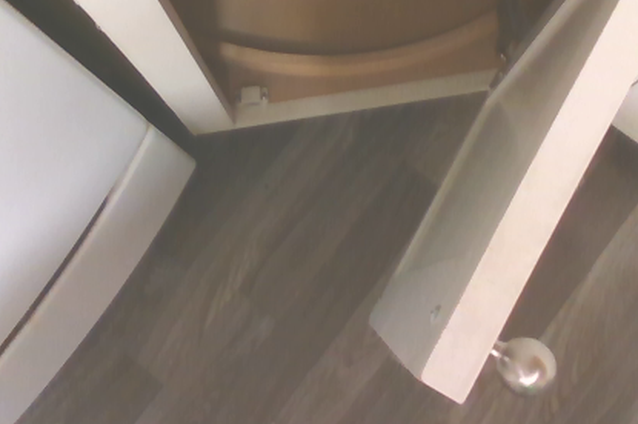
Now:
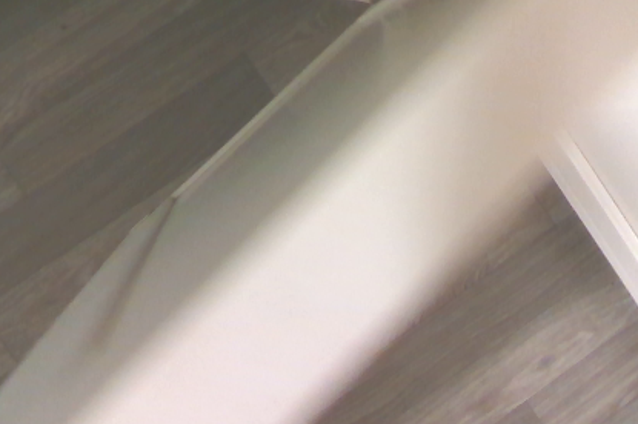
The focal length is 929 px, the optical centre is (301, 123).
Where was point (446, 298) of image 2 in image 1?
[632, 300]
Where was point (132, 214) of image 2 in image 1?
[362, 310]
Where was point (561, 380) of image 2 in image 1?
out of view
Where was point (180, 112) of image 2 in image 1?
[371, 221]
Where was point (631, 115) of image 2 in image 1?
out of view
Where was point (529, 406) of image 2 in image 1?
out of view
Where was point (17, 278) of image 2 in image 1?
[293, 387]
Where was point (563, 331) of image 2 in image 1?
out of view
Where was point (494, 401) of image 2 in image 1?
out of view
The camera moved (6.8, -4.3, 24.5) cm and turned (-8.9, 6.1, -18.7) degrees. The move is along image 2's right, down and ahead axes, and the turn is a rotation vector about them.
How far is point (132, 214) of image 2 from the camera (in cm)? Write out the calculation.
Same point in image 1: (362, 310)
Lens distortion: small
Without the rotation = (362, 310) rotated by (8.9, -6.1, 18.7) degrees = (225, 159)
Shift in x = 225 - 132 = 93 px
Pixels from centre = 225 - 301 = -76 px
Depth = (focal length × move right - pixels from centre × move ahead) / shift = (929 × 6.8 - (-76) × 24.5) / 93 = (6317.2 - (-1862)) / 93 = 8179.2 / 93 = 87.9 cm
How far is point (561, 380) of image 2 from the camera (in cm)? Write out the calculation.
Same point in image 1: out of view, so can't triangulate
Estimated depth ≈ 92.7 cm
